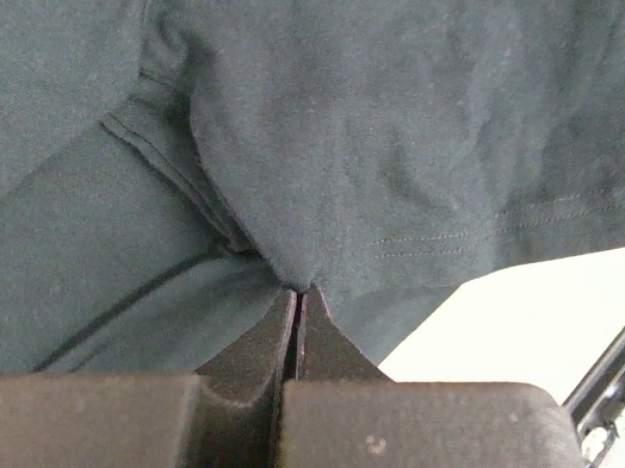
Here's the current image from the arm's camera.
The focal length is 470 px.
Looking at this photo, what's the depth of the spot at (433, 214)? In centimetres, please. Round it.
Estimated at 18 centimetres.
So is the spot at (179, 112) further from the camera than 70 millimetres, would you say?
Yep.
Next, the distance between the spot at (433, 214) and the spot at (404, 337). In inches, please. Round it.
Close to 3 inches.
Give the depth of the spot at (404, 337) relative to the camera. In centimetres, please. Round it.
Its depth is about 22 centimetres.
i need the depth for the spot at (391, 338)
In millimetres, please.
Estimated at 216 millimetres.
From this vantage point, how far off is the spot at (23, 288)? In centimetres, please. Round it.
That's 13 centimetres.
